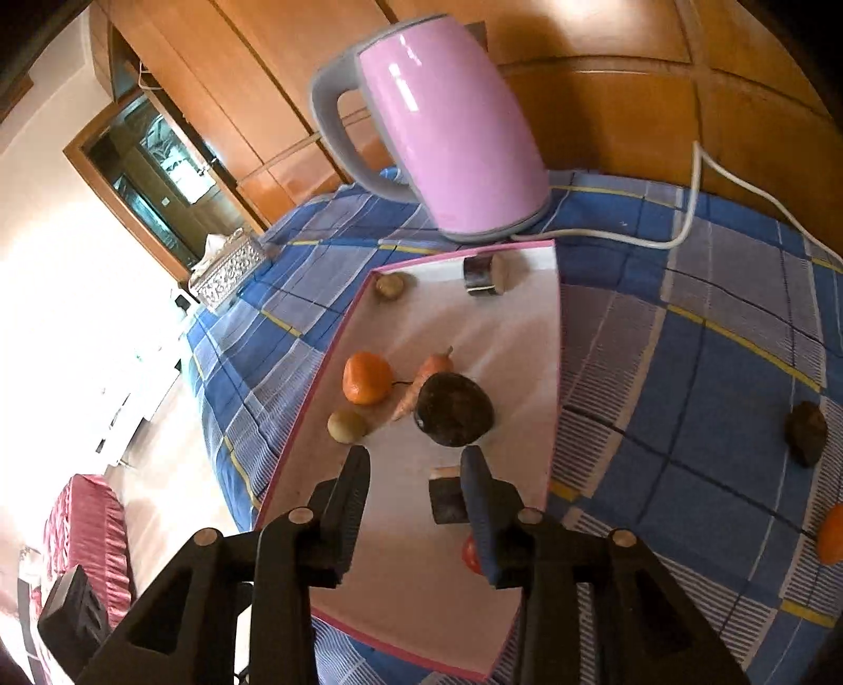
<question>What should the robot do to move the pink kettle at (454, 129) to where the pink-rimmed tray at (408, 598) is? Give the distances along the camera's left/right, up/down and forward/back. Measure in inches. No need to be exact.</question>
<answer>Left by 2 in; down by 14 in; back by 3 in</answer>
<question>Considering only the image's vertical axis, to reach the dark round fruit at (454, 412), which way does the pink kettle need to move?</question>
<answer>Down</answer>
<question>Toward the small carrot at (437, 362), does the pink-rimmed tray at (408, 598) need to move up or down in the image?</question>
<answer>Up</answer>
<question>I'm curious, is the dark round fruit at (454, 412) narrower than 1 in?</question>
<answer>No</answer>
